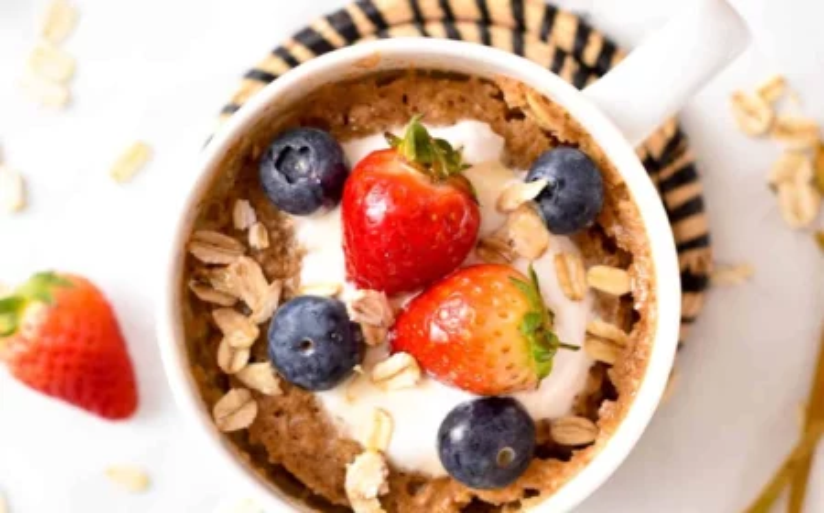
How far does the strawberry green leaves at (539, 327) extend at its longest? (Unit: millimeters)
19
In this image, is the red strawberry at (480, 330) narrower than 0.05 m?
Yes.
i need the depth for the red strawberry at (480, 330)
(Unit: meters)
0.360
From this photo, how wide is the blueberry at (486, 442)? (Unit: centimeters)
1.7
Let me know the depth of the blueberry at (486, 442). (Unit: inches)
14.4
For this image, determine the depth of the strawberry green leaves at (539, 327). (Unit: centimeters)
35.8
